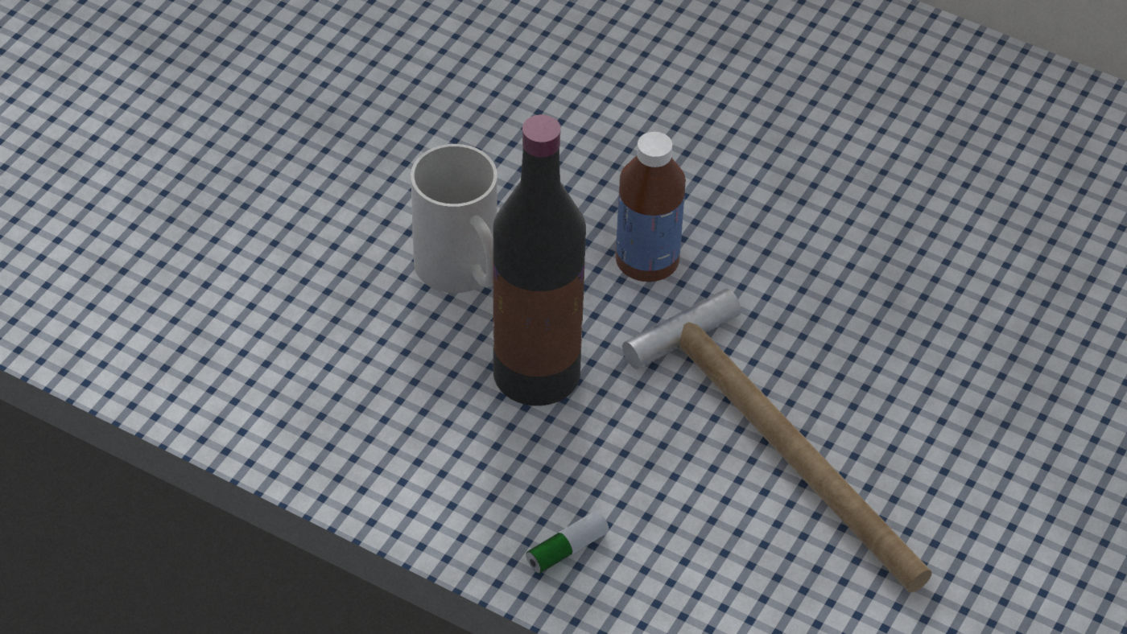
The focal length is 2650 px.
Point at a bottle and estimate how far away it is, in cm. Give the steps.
Location: (650, 211)
Endpoints: (618, 204), (683, 208)
Apparent size = sqrt((683 - 618)^2 + (208 - 204)^2) = 65 px
Actual size: about 5.6 cm
Distance from the camera = focal length * actual size / apparent size = 2650 * 5.6 / 65 = 228.3 cm
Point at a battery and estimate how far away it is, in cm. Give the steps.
Location: (567, 541)
Endpoints: (529, 564), (605, 519)
Apparent size = sqrt((605 - 529)^2 + (564 - 519)^2) = 88 px
Actual size: about 7.4 cm
Distance from the camera = focal length * actual size / apparent size = 2650 * 7.4 / 88 = 222.8 cm
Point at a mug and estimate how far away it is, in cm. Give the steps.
Location: (454, 217)
Endpoints: (454, 144), (454, 292)
Apparent size = 292 - 144 = 148 px
Actual size: about 13.2 cm
Distance from the camera = focal length * actual size / apparent size = 2650 * 13.2 / 148 = 236.4 cm
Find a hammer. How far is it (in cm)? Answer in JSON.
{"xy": [774, 426], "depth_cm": 223.6}
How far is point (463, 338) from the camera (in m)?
2.324
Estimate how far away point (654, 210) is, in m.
2.299
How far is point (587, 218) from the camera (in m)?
2.420
